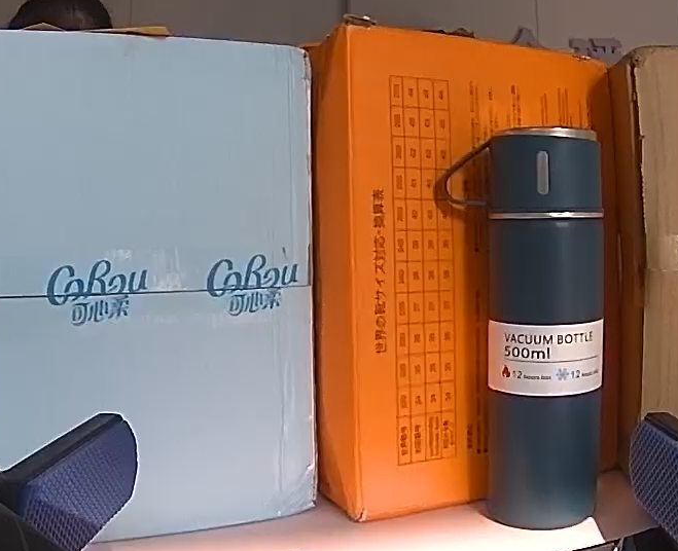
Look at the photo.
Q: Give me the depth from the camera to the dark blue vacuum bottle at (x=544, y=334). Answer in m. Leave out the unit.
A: 0.390
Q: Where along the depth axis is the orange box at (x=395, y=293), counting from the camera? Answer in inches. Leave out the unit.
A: 16.8
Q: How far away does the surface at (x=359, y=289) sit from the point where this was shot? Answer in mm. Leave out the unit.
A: 420
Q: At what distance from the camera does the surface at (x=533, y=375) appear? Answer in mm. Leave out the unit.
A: 393
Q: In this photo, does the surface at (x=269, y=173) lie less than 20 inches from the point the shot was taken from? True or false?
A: True
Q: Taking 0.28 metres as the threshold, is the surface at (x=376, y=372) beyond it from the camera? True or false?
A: True
